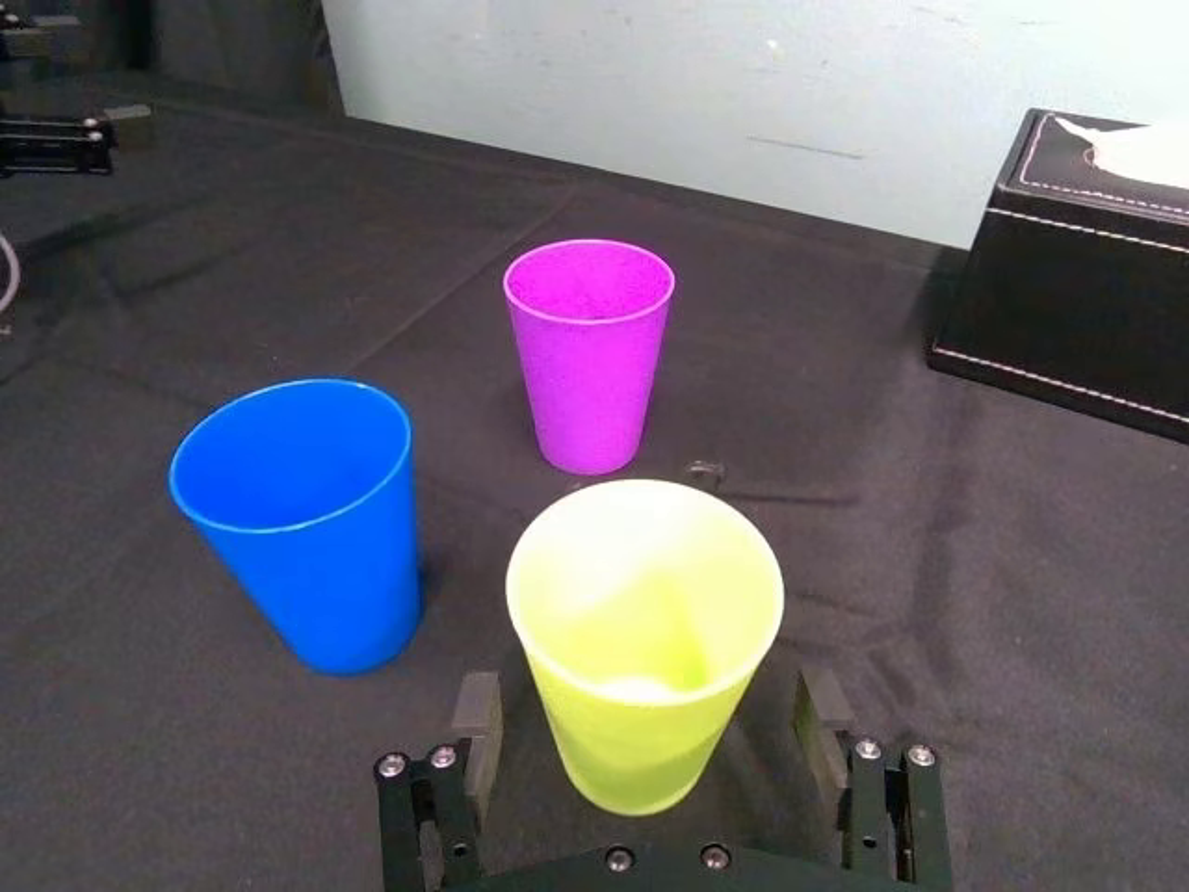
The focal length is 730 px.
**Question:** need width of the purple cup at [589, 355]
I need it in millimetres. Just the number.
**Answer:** 53

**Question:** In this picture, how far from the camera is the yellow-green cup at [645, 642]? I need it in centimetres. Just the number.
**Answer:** 22.5

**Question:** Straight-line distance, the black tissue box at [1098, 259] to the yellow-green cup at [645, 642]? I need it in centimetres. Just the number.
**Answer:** 25.4

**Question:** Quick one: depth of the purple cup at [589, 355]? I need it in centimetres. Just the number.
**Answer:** 25.9

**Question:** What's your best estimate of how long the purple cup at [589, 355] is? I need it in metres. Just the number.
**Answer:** 0.094

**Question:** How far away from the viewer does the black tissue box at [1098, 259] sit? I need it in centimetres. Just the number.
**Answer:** 30.5

